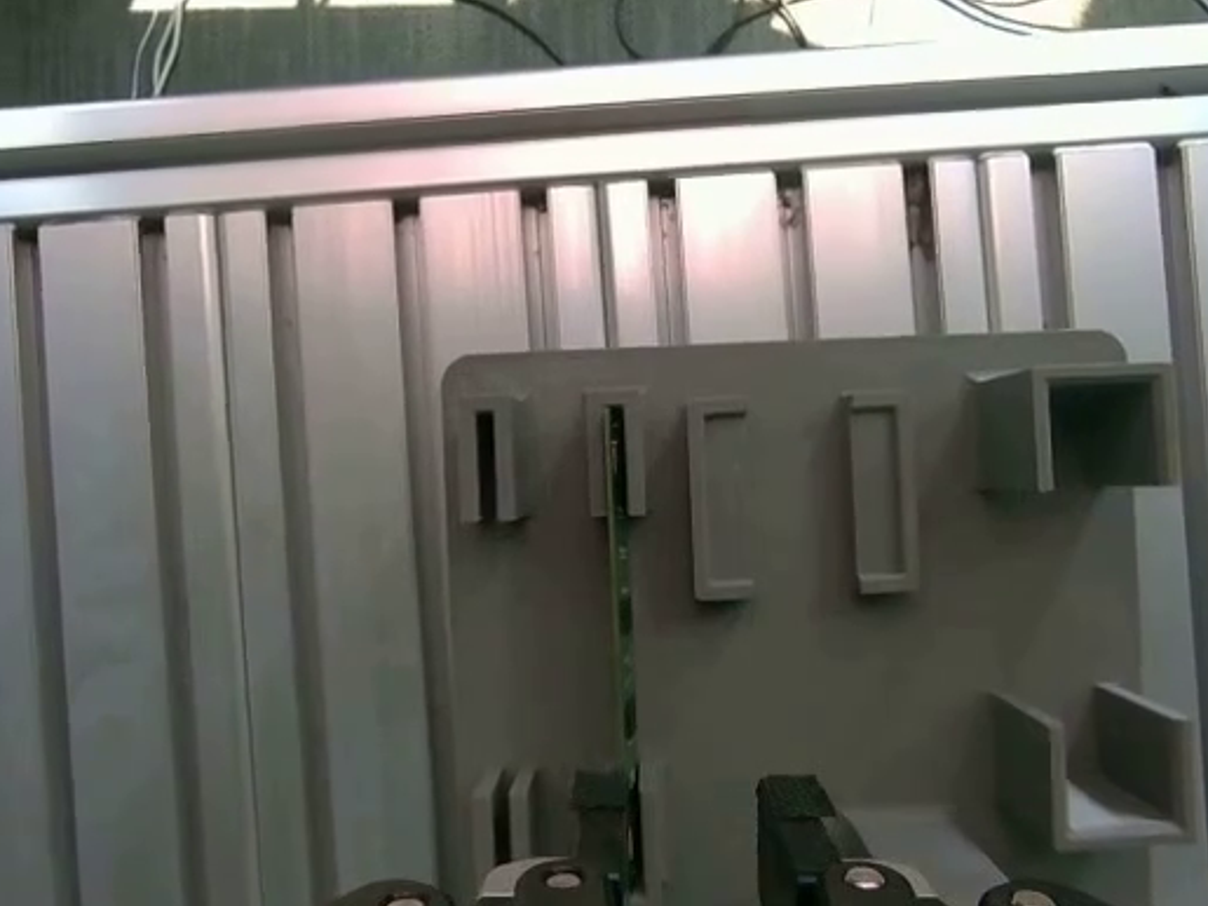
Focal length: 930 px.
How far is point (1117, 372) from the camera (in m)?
0.240
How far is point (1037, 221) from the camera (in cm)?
29.0
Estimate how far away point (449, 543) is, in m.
0.280
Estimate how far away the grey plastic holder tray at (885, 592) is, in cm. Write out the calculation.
True span ~ 21.3 cm
Edges: (436, 684), (1139, 656)
Apparent span = sqrt((1139 - 436)**2 + (684 - 656)**2) = 704 px
Distance from the camera = focal length * true span / apparent span = 930 * 21.3 / 704 = 28.1 cm
